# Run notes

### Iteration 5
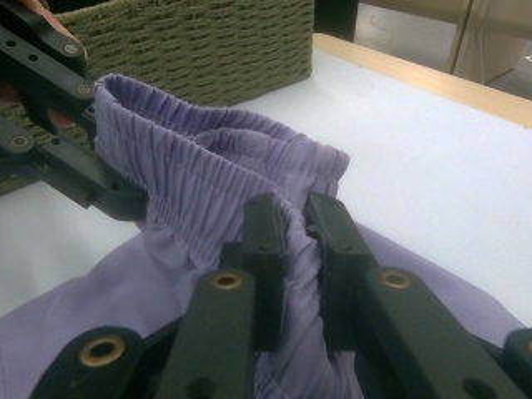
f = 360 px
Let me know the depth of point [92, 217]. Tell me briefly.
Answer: Somewhere near 275 millimeters.
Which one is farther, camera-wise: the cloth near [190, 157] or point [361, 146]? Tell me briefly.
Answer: Farther: point [361, 146]
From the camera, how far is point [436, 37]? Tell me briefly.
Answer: Maybe 2307 millimeters.
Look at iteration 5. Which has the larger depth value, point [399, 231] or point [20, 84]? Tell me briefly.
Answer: That's point [399, 231].

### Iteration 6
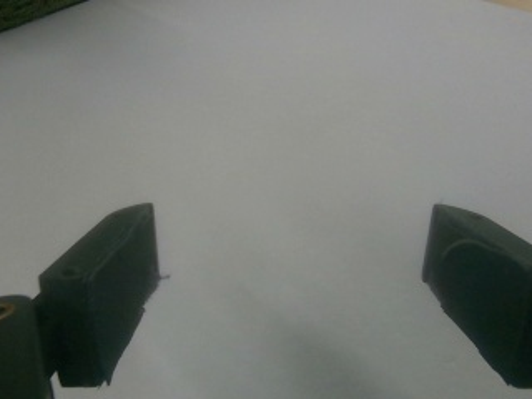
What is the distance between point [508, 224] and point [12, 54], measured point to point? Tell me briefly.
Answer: It's about 384 millimeters.
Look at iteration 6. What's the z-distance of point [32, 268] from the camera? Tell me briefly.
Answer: It's about 168 millimeters away.
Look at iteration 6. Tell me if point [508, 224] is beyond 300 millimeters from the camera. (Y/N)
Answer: N

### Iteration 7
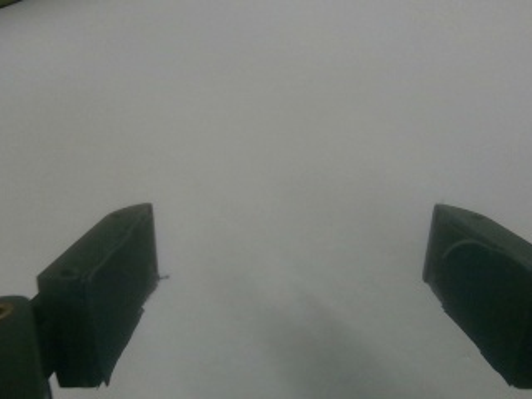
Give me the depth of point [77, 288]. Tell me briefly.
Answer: It's roughly 62 millimeters from the lens.
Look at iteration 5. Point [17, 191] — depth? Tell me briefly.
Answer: Approximately 305 millimeters.
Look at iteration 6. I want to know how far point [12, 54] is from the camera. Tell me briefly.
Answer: I'd say 304 millimeters.
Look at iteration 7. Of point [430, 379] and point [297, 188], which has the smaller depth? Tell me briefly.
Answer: Closer: point [430, 379]
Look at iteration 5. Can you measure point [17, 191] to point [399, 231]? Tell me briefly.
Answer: It comes to 311 millimeters.
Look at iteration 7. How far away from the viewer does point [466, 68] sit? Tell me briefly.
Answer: The depth is 242 millimeters.
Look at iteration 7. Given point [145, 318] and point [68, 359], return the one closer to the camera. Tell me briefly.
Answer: That would be point [68, 359].
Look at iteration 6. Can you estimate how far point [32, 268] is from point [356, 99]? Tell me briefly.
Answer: About 216 millimeters apart.
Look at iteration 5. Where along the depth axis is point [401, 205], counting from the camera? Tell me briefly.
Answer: Approximately 262 millimeters.
